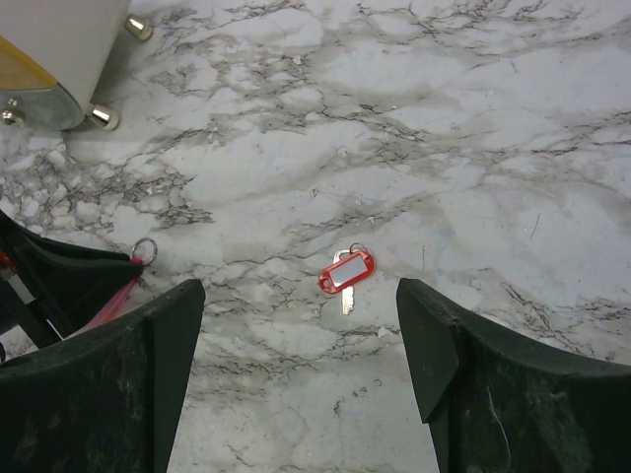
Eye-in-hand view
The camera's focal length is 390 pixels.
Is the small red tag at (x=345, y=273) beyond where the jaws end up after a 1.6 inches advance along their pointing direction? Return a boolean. true
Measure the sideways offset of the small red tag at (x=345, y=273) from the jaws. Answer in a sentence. Laterally, the small red tag at (x=345, y=273) lies away from the gripper tips by 3.1 centimeters to the right.
